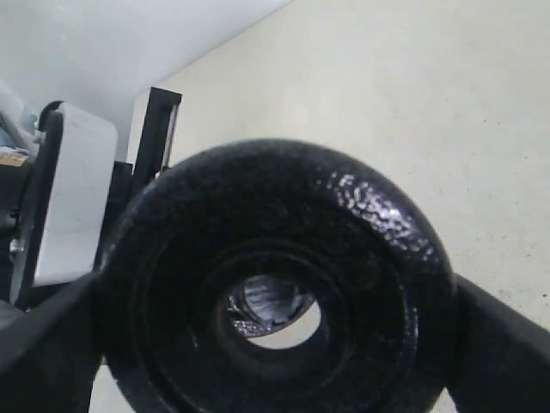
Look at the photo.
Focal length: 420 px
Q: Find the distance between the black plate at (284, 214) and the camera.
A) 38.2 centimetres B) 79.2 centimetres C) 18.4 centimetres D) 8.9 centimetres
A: D) 8.9 centimetres
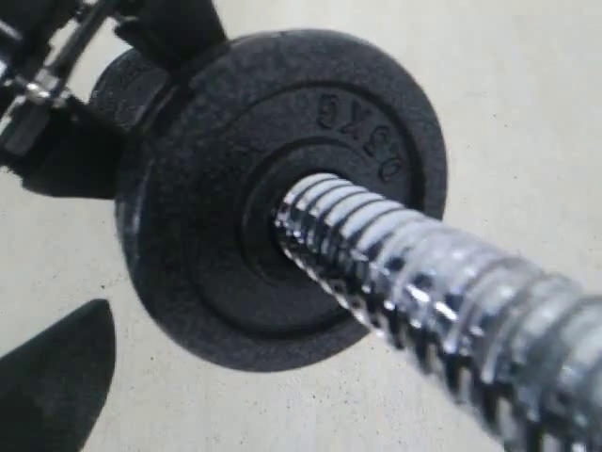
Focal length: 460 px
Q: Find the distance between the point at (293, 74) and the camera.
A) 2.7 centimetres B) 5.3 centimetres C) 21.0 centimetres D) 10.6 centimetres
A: D) 10.6 centimetres
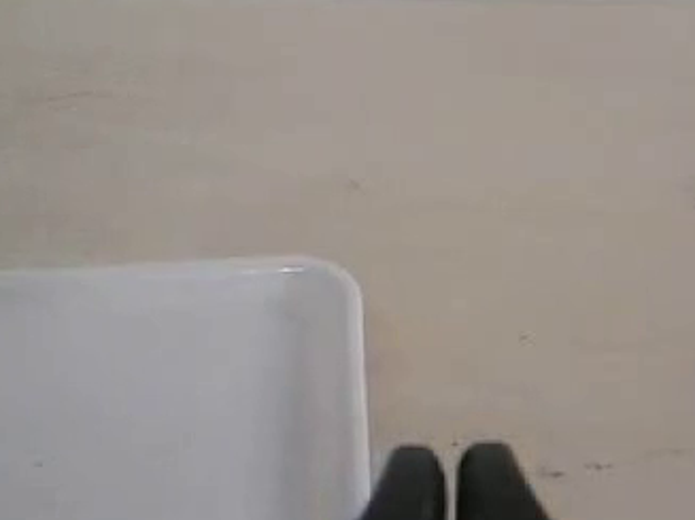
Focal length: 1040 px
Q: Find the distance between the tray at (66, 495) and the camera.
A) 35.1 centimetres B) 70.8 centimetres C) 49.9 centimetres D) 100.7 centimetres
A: A) 35.1 centimetres
